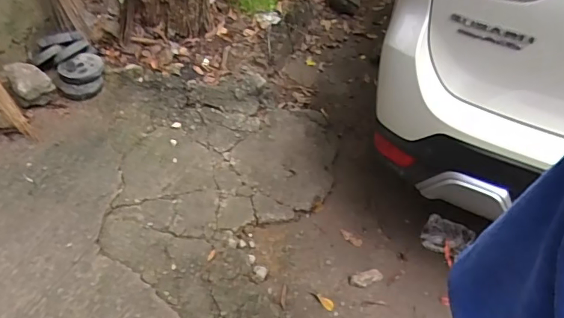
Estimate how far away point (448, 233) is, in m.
1.690
